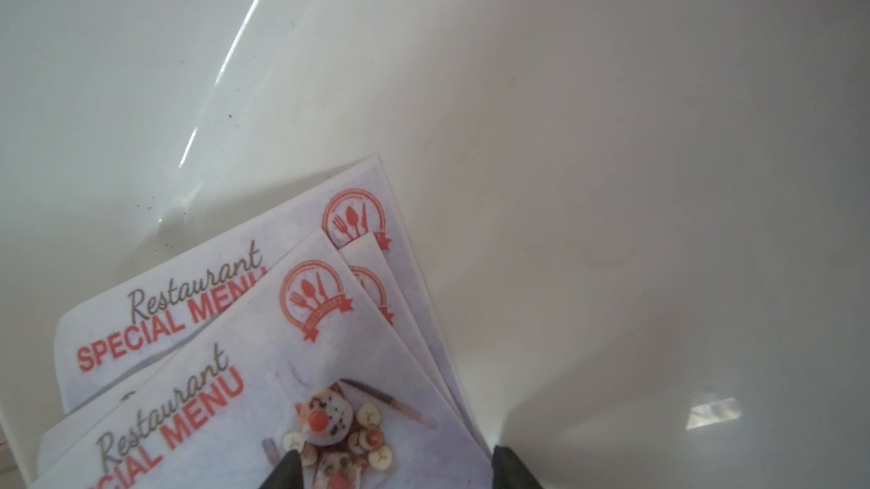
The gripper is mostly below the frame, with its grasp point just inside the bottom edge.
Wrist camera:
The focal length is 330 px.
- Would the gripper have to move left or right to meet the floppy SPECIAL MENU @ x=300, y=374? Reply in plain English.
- Horizontally, the floppy SPECIAL MENU @ x=300, y=374 is offset from the gripper to the left.
